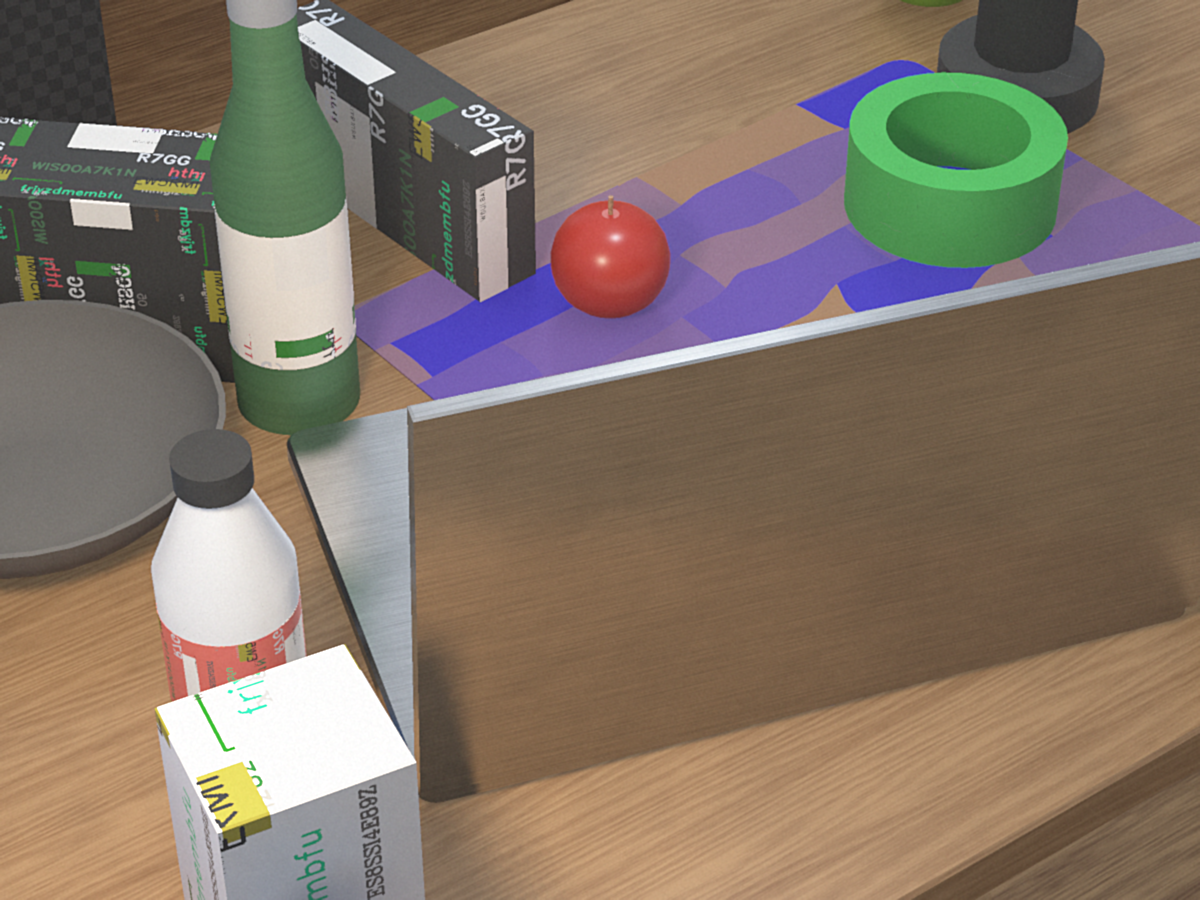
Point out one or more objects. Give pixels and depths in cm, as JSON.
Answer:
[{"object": "bottle", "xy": [283, 232], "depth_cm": 113.1}, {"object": "laptop", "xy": [768, 519], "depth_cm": 96.2}]

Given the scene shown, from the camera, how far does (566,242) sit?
1.249m

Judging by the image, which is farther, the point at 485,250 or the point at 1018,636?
the point at 485,250

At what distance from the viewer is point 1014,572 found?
3.415 ft

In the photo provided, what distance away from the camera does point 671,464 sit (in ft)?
3.020

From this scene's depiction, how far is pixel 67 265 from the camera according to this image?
1.202 m

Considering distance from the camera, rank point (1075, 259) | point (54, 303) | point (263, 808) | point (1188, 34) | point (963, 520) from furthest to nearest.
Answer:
point (1188, 34), point (1075, 259), point (54, 303), point (963, 520), point (263, 808)

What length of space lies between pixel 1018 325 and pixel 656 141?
506 millimetres

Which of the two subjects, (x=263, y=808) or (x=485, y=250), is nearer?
(x=263, y=808)

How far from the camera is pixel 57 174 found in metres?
1.193

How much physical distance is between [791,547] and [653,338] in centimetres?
30.3

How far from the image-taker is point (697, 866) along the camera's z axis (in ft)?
3.286

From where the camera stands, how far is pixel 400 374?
1.243m

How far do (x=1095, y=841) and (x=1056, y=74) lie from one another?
0.781 m

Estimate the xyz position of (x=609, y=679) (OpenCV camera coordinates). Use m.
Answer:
(0.004, 0.091, 1.002)

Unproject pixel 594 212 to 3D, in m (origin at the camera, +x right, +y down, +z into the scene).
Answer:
(-0.003, -0.118, 1.252)

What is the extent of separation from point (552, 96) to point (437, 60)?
0.078 metres

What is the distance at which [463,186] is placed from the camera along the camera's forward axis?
1.249 metres
